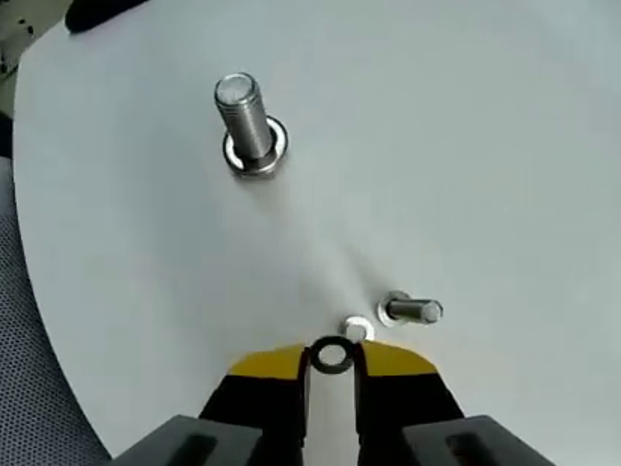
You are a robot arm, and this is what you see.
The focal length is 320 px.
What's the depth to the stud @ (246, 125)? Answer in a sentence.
The z-distance from the camera to the stud @ (246, 125) is 12.9 centimeters.
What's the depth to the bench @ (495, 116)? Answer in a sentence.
The z-distance from the camera to the bench @ (495, 116) is 19.0 centimeters.
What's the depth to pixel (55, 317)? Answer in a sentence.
The z-distance from the camera to pixel (55, 317) is 16.5 centimeters.
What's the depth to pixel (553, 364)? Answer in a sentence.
The z-distance from the camera to pixel (553, 364) is 15.6 centimeters.
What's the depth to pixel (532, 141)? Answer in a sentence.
The z-distance from the camera to pixel (532, 141) is 18.7 centimeters.
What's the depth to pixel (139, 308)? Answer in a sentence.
The z-distance from the camera to pixel (139, 308) is 16.8 centimeters.
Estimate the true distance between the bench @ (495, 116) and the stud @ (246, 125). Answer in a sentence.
The direct distance between the bench @ (495, 116) and the stud @ (246, 125) works out to 17.7 centimeters.
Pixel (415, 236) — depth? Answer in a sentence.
Judging by eye, pixel (415, 236) is 17.5 centimeters from the camera.
